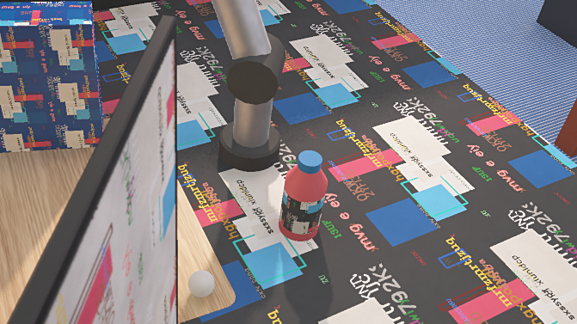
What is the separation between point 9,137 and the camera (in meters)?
0.91

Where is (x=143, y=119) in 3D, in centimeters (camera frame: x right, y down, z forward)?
(-6.7, -2.0, 29.3)

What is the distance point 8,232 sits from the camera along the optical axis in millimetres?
819

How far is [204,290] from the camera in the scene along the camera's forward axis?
2.497 ft

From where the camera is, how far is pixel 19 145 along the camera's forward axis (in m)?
0.92

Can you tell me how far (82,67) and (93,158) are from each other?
2.148ft

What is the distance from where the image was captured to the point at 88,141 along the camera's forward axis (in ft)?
3.10

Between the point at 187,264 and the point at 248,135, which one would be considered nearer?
the point at 187,264

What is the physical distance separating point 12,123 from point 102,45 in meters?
0.31

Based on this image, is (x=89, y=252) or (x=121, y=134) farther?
(x=121, y=134)

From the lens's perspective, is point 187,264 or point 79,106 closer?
point 187,264

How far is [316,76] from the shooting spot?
3.810 feet

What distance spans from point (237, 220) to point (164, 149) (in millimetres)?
533

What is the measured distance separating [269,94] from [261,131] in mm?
85

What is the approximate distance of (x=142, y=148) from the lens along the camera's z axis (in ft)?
0.98

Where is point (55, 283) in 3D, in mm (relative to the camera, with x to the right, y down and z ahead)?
(-76, 40, 208)

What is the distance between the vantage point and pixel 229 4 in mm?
790
